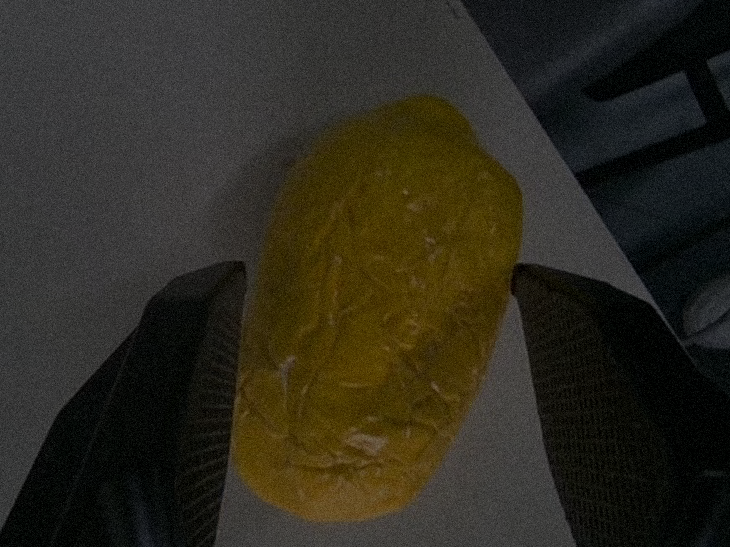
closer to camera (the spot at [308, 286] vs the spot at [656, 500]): the spot at [656, 500]
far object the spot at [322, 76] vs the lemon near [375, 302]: the spot at [322, 76]
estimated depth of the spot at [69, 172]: 12.8 cm
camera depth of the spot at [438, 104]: 11.4 cm
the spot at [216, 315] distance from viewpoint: 8.7 cm
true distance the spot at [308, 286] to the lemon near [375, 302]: 1.1 cm
